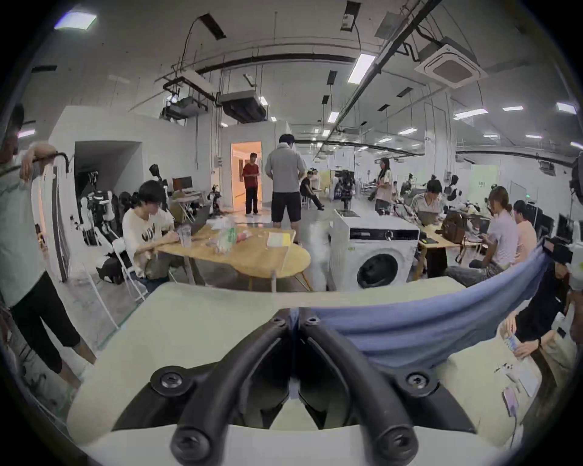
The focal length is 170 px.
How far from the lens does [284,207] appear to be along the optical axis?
8.024 feet

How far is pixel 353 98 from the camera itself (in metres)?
3.911

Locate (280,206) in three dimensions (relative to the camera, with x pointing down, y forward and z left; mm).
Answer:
(-387, 2426, 164)

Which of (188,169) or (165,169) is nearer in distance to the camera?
(165,169)

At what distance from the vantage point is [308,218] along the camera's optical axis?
466.0cm

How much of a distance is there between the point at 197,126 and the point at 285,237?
5.641 metres

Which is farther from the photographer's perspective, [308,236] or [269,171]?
[308,236]

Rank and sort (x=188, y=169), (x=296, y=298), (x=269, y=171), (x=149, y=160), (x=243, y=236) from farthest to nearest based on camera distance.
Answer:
(x=188, y=169) > (x=149, y=160) > (x=269, y=171) > (x=243, y=236) > (x=296, y=298)

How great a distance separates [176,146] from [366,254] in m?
5.608

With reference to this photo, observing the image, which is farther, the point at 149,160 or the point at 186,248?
the point at 149,160

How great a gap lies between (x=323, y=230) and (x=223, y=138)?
4680 mm

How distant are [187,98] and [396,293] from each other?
572.4 centimetres

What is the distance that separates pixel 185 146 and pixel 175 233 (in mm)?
5020

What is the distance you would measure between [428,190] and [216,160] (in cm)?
580.0

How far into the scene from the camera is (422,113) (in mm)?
4183

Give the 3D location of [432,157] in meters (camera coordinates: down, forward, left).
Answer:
(-2.682, 4.372, -4.940)

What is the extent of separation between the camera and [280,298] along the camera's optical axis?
83.9cm

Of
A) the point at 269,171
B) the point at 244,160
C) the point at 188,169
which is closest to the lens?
the point at 269,171

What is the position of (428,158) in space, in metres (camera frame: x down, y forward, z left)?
(-2.687, 4.534, -4.910)

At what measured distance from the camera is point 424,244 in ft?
3.462

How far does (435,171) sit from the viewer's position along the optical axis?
14.396ft

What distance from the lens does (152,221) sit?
106.8 cm

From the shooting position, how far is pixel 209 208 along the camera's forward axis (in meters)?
1.266
